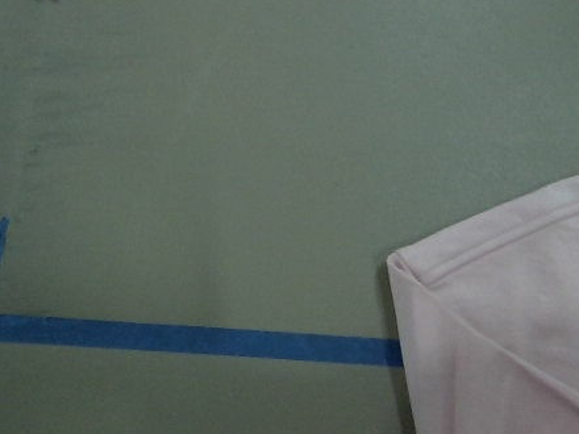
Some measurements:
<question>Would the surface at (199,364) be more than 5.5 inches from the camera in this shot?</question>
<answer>Yes.</answer>
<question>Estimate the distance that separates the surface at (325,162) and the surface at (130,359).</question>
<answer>approx 4.4 inches</answer>
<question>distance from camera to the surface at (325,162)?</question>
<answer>I'd say 10.1 inches.</answer>
